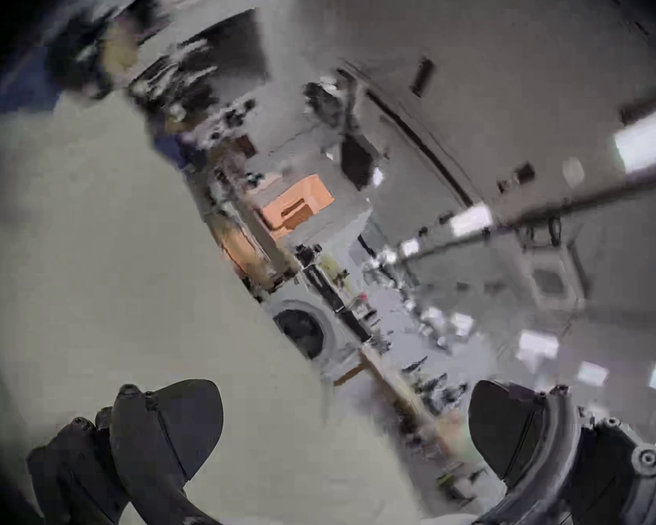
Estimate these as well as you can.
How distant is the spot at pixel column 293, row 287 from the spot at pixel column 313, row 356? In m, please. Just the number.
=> 0.446
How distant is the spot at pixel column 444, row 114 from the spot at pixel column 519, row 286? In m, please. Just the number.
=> 5.350
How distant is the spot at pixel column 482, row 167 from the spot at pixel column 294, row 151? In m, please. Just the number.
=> 4.814
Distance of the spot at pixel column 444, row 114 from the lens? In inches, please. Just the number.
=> 147.8
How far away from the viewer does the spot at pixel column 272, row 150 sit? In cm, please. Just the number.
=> 573.8
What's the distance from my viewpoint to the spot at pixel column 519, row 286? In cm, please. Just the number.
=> 509.4
